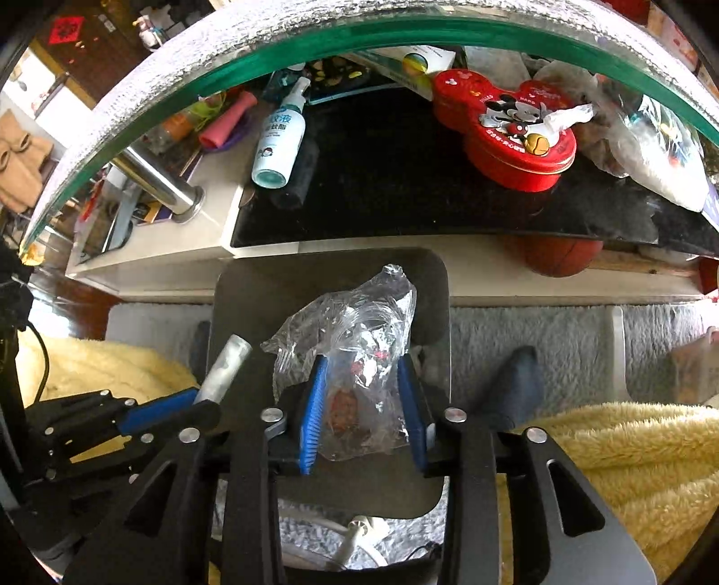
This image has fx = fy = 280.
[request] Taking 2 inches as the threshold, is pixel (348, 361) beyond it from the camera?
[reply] Yes.
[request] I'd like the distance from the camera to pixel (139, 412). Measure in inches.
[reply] 4.1 inches.
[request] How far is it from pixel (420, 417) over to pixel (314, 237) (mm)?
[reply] 190 millimeters.
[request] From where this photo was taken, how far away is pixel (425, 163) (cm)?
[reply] 23.2 centimeters.
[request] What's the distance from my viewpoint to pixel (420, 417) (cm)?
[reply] 7.7 centimeters.
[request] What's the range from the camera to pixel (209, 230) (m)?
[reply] 0.256 meters.
